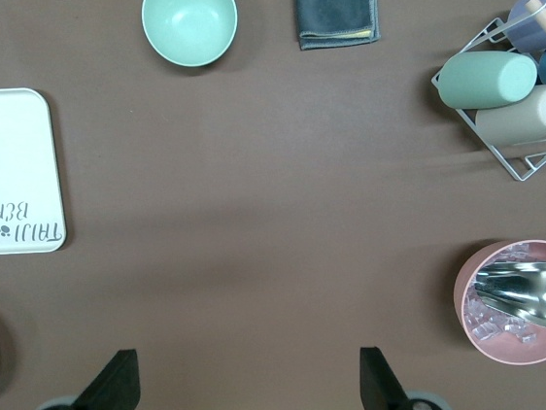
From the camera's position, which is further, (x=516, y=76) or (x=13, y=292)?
(x=13, y=292)

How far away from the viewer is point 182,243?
2.092 ft

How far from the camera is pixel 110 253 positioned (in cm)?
64.0

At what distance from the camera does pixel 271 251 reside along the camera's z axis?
0.638 meters

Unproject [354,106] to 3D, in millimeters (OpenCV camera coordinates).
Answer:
(130, -158, 607)

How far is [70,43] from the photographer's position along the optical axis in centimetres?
59.9

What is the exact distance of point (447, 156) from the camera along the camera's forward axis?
0.616m

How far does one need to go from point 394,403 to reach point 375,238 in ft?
1.772

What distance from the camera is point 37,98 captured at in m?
0.605

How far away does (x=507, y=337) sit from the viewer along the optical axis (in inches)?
24.03

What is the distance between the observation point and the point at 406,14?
23.24 inches

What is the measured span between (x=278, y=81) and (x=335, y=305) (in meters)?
0.388

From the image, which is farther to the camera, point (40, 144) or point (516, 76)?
point (40, 144)

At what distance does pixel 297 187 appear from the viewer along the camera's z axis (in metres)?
0.624

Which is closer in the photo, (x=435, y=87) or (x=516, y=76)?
(x=516, y=76)

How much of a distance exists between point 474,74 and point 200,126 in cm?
40.0

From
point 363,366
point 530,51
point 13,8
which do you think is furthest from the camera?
point 13,8

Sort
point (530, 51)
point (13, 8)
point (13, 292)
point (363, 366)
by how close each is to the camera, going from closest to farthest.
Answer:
point (363, 366), point (530, 51), point (13, 8), point (13, 292)

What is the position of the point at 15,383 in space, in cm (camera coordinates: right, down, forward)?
(-47.1, 32.6, 67.3)

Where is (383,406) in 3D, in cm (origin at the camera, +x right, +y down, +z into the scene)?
(3.5, 6.4, 11.6)

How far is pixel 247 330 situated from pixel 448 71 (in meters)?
0.519

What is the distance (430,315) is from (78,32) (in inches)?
29.47

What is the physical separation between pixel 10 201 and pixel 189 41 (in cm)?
40.1
